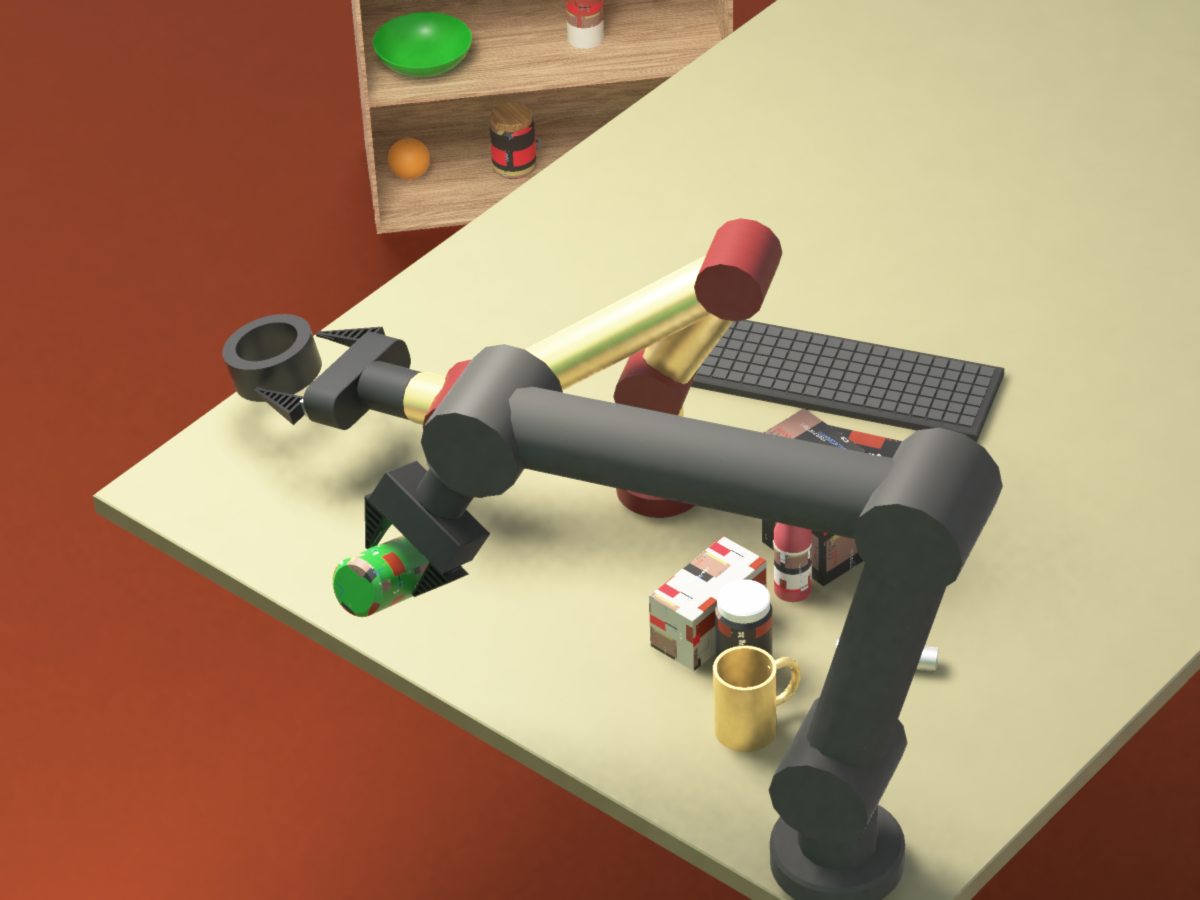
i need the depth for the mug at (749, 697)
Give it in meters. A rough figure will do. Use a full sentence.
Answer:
Seen from the camera, the mug at (749, 697) lies at a depth of 3.8 m.
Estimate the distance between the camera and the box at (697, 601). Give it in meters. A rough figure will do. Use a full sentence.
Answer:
The box at (697, 601) lies at roughly 3.9 m from the camera.
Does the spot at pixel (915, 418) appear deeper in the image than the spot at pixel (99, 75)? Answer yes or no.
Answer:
no
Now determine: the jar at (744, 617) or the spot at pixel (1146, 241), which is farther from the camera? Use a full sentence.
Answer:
Of the jar at (744, 617) and the spot at pixel (1146, 241), the more distant from the viewpoint is the spot at pixel (1146, 241).
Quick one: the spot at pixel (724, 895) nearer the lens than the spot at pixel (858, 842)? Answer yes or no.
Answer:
no
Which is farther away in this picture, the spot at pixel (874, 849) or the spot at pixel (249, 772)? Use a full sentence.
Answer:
Between the spot at pixel (249, 772) and the spot at pixel (874, 849), the one that lies farther from the camera is the spot at pixel (249, 772).
